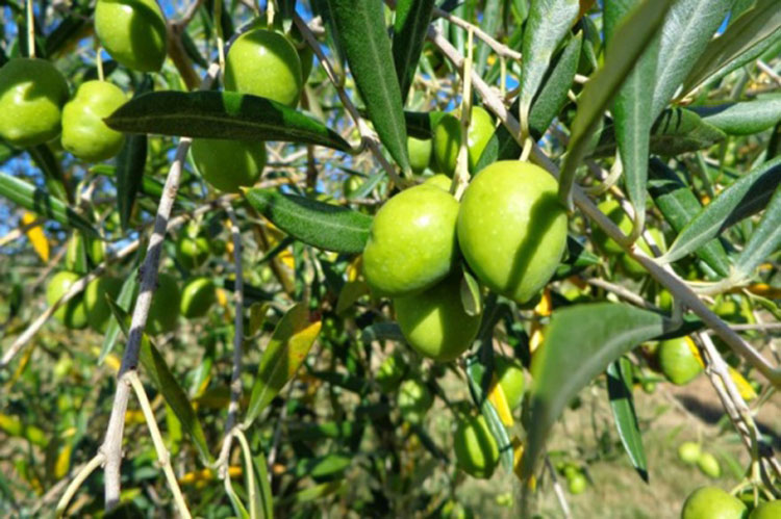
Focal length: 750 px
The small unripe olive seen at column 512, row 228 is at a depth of 127 mm.
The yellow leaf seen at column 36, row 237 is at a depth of 355 mm.
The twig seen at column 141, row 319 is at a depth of 156 mm.
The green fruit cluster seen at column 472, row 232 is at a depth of 130 mm.
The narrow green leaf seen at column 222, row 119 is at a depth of 145 mm.
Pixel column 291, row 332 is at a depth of 183 mm.
